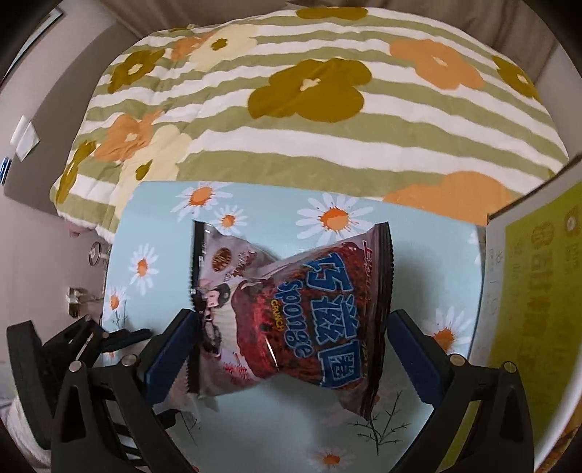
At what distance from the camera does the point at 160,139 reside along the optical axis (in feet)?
1.533

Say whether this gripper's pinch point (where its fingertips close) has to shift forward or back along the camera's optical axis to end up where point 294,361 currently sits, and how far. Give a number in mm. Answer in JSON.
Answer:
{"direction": "back", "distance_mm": 47}

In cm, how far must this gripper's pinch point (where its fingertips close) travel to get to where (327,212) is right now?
8.3

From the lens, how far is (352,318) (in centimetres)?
8.9

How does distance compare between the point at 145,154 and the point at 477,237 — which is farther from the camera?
the point at 145,154

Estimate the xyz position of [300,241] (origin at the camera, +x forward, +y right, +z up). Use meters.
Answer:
(0.166, 0.007, 0.005)

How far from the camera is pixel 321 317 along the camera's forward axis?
0.087 meters

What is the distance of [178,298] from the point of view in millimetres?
180

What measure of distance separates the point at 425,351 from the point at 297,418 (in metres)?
0.129

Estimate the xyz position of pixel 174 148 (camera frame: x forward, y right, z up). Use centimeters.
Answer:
(45.2, -28.4, 24.5)

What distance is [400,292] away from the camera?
14.2 centimetres

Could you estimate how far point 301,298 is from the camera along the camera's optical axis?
88mm

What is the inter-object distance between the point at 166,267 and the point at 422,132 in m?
0.472

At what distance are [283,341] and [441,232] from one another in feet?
0.476

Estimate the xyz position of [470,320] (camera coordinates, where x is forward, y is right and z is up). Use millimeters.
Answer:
(123, 137, -55)

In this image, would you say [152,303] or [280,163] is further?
[280,163]

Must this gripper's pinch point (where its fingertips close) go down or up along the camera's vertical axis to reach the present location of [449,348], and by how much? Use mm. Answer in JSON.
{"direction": "down", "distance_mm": 38}

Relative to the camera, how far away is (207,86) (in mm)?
492

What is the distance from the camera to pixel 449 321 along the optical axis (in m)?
0.128

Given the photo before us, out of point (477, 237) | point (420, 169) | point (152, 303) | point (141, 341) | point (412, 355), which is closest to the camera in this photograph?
point (412, 355)

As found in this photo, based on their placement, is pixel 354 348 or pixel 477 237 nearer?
pixel 354 348

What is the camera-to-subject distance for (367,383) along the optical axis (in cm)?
10.0

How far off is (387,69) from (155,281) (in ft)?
2.071

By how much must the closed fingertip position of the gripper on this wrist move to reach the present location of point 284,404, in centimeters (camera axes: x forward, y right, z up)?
(1.6, -0.6, -8.5)

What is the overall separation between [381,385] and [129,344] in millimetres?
219

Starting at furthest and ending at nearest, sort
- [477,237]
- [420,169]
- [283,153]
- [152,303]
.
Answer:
[283,153]
[420,169]
[152,303]
[477,237]

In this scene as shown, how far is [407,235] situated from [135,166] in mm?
631
